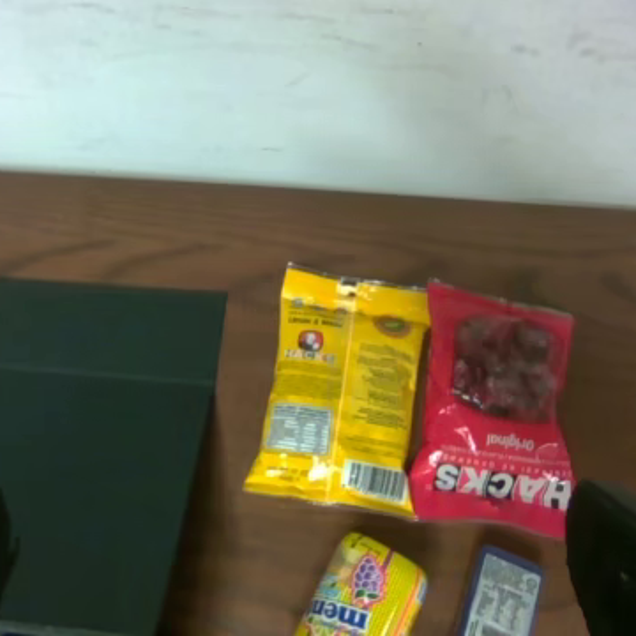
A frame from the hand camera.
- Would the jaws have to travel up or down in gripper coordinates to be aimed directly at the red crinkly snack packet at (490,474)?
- down
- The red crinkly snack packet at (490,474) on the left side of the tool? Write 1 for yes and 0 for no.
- 0
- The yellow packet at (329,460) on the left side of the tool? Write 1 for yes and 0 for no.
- 0
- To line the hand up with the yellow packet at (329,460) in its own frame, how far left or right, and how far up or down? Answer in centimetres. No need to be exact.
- 3 centimetres to the right, then 17 centimetres down
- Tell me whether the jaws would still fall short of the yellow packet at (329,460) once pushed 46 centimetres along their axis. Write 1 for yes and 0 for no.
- 0
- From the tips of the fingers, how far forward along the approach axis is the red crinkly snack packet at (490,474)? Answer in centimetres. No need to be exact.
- 23 centimetres
